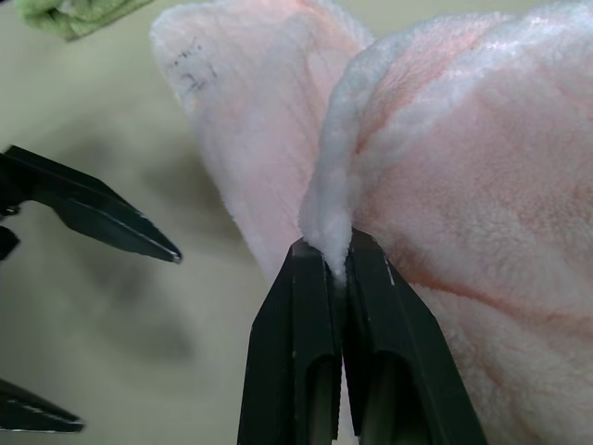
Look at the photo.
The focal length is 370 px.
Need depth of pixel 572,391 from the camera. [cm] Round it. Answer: About 7 cm from the camera.
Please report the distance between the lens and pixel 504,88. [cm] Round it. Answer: Pixel 504,88 sits about 10 cm away.
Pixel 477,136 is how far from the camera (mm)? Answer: Close to 98 mm.
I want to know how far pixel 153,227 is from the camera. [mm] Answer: It's roughly 134 mm from the lens.
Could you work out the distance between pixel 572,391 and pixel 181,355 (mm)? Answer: It comes to 124 mm.
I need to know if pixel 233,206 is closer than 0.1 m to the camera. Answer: nope
